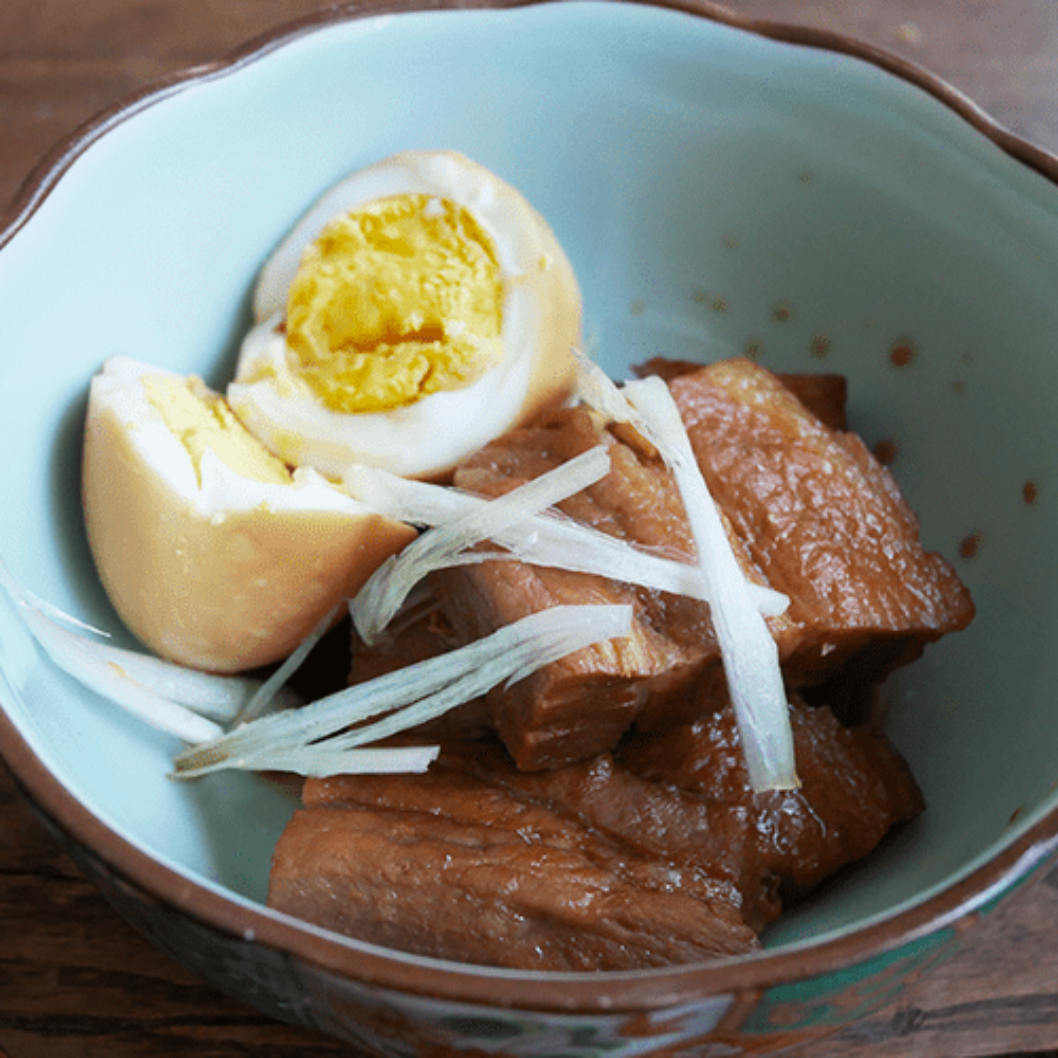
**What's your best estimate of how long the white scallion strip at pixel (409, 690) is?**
55mm.

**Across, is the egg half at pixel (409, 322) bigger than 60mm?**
Nope.

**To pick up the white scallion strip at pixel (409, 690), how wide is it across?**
7mm.

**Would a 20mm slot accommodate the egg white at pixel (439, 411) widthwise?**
Nope.

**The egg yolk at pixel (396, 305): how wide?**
30mm.

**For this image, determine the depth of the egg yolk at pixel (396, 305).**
197mm.

